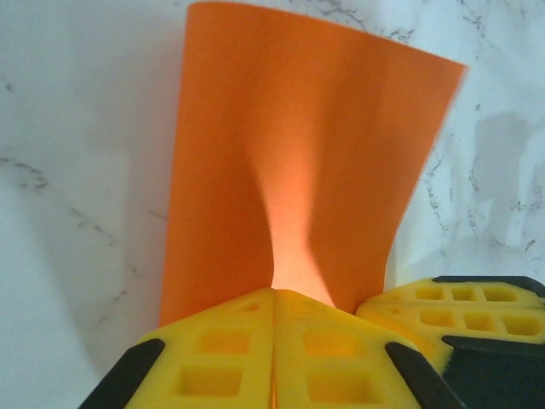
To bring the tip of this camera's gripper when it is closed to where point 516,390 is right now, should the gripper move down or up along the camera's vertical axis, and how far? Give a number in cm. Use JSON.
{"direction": "down", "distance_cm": 2.6}

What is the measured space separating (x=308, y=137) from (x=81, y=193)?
0.214ft

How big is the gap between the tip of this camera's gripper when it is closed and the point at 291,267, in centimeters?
2.1

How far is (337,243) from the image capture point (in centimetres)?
12.5

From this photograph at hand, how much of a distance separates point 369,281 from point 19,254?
119 mm

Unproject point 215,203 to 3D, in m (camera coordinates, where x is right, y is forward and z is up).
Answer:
(-0.015, 0.090, 0.000)

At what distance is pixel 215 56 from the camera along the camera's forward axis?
8.1 cm

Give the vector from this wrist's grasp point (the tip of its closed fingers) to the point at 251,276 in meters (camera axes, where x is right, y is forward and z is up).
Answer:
(-0.007, 0.007, 0.007)

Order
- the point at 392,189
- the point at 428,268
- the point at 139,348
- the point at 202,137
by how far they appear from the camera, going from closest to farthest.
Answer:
the point at 139,348, the point at 202,137, the point at 392,189, the point at 428,268

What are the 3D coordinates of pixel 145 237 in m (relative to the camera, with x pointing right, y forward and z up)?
(-0.031, 0.083, -0.009)

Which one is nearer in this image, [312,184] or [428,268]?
[312,184]

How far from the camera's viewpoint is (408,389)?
1.97 inches

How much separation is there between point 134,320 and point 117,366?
0.104 ft

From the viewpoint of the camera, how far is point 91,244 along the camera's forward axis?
7.7 centimetres

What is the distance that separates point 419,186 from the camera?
0.143m

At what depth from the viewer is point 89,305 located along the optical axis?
0.079 meters

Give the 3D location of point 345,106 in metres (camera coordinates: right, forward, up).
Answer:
(0.024, 0.110, 0.032)

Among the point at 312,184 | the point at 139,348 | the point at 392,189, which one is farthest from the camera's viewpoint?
the point at 392,189

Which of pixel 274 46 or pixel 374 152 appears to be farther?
pixel 374 152

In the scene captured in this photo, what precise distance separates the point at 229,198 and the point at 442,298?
9.5cm

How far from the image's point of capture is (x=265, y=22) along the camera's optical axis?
83mm

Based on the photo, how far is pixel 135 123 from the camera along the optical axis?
0.253ft

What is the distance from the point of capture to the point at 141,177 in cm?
8.0

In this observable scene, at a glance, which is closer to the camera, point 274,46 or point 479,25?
point 274,46

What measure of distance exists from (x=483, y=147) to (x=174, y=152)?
156mm

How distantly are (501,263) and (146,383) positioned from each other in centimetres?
22.5

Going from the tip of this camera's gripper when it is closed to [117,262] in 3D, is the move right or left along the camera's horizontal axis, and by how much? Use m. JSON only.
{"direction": "left", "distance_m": 0.038}
